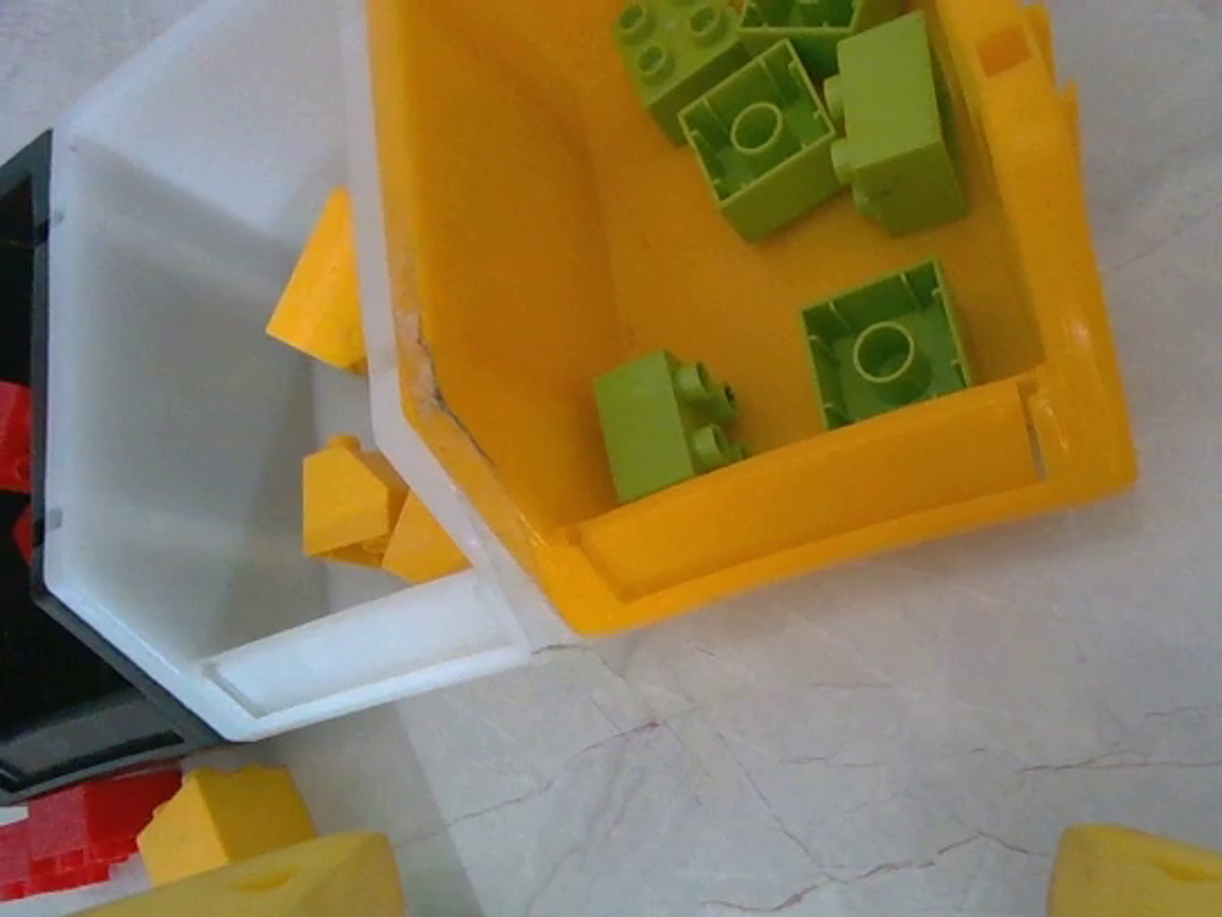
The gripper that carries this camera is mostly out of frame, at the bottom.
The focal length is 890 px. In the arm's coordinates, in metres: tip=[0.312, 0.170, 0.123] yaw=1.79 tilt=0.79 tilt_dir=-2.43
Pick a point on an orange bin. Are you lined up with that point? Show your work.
Orange bin: at (495, 273)
Spot straight below the gripper: (945, 801)
Offset right in the picture ≈ -0.075 m
Offset up in the picture ≈ 0.114 m
Picture right, in the arm's axes = (cos(yaw), sin(yaw)) = (cos(1.79), sin(1.79)) = (-0.217, 0.976)
Picture up, in the arm's axes = (-sin(yaw), cos(yaw)) = (-0.976, -0.217)
Move = offset right × picture right + offset up × picture up = -0.075 × (-0.217, 0.976) + 0.114 × (-0.976, -0.217) = (-0.095, -0.098) m
Target = tip + move = (0.312, 0.170) + (-0.095, -0.098) = (0.217, 0.072) m
Distance to move = √((-0.095)² + (-0.098)²) = 0.136 m
Lined up (within 0.02 m)? 0.136 ≥ 0.02, so no
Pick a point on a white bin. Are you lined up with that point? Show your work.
White bin: at (180, 428)
Spot straight below the gripper: (945, 801)
Offset right in the picture ≈ -0.192 m
Offset up in the picture ≈ 0.101 m
Picture right, in the arm's axes = (cos(yaw), sin(yaw)) = (cos(1.79), sin(1.79)) = (-0.217, 0.976)
Picture up, in the arm's axes = (-sin(yaw), cos(yaw)) = (-0.976, -0.217)
Move = offset right × picture right + offset up × picture up = -0.192 × (-0.217, 0.976) + 0.101 × (-0.976, -0.217) = (-0.057, -0.209) m
Target = tip + move = (0.312, 0.170) + (-0.057, -0.209) = (0.255, -0.039) m
Distance to move = √((-0.057)² + (-0.209)²) = 0.217 m
Lined up (within 0.02 m)? 0.217 ≥ 0.02, so no
